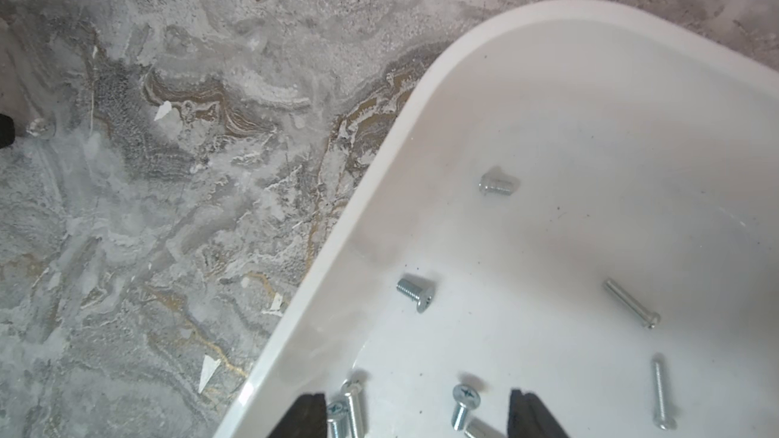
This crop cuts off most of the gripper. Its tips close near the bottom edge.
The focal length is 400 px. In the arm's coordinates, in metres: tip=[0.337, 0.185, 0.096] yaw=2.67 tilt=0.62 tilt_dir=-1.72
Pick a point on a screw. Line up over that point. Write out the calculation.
Screw: at (421, 294)
Spot straight below the gripper: (465, 332)
Gap right in the picture: about -0.018 m
Gap up in the picture: about 0.016 m
Picture right, in the arm's axes = (cos(yaw), sin(yaw)) = (cos(2.67), sin(2.67)) = (-0.891, 0.454)
Picture up, in the arm's axes = (-sin(yaw), cos(yaw)) = (-0.454, -0.891)
Move = gap right * picture right + gap up * picture up = -0.018 * (-0.891, 0.454) + 0.016 * (-0.454, -0.891) = (0.009, -0.022) m
New position = tip + move = (0.337, 0.185) + (0.009, -0.022) = (0.346, 0.163) m
Distance to move = sqrt(0.009^2 + (-0.022)^2) = 0.024 m
Lined up before moving (within 0.02 m)? 0.024 >= 0.02, so no
